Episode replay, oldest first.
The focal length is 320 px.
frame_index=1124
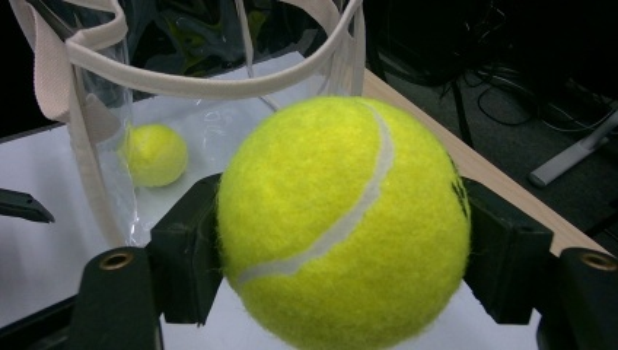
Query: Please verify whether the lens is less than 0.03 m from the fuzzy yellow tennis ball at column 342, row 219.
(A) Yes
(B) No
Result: B
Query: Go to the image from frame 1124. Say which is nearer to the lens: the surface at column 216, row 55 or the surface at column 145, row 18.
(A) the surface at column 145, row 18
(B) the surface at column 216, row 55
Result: A
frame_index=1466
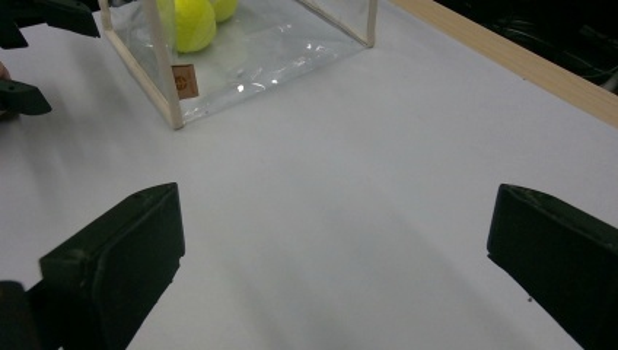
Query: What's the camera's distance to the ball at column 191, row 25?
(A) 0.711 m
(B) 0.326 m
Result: B
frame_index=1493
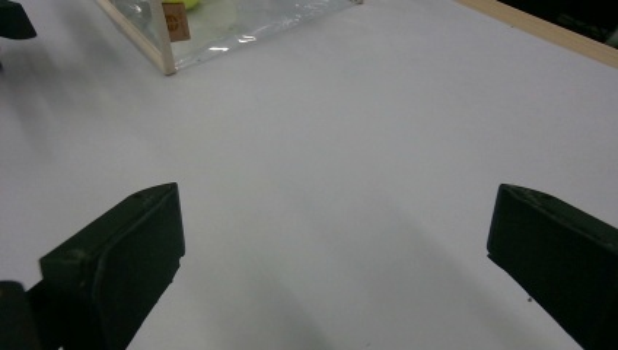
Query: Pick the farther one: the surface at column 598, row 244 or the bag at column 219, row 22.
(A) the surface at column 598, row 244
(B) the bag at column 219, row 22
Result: B
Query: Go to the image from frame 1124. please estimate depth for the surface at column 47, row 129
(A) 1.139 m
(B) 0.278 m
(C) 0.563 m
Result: A
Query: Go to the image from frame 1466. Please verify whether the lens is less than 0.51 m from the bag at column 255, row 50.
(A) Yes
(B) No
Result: A
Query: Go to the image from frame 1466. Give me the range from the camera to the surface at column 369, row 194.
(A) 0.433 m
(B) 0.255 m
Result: B
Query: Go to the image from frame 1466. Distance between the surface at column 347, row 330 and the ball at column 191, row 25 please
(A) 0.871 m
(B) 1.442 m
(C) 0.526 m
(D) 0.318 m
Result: D
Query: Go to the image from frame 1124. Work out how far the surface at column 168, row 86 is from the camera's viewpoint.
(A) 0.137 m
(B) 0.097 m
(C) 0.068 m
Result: A
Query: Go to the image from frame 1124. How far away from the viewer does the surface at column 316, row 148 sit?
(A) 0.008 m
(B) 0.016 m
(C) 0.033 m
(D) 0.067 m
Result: D
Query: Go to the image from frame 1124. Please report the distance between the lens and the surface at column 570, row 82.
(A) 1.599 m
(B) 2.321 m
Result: A
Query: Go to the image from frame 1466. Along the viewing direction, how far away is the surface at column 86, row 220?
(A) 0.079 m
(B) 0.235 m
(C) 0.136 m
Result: B
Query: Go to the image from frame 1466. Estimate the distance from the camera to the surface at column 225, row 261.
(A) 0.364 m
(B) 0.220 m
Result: B
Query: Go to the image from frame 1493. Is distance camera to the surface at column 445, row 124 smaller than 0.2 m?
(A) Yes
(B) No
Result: B
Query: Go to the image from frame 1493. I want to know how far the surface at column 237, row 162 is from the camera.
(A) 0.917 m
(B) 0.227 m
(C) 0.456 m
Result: B
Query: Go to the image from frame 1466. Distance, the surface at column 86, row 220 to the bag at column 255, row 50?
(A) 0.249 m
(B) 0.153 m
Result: A
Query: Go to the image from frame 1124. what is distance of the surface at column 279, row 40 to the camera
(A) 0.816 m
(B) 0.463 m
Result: B
